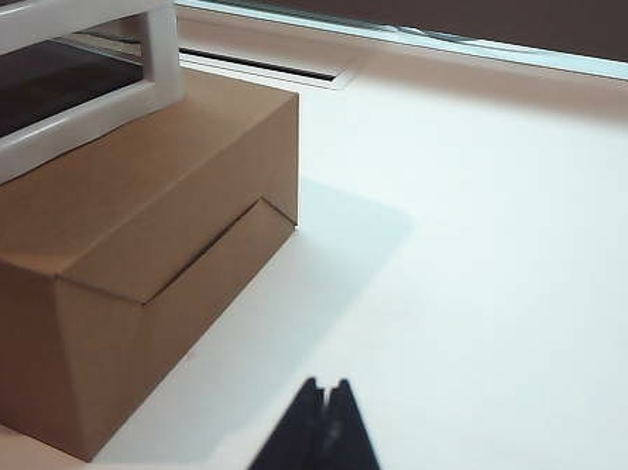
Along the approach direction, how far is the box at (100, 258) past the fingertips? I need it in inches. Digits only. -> 4.4
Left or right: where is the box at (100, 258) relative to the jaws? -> left
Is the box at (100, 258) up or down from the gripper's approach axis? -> down
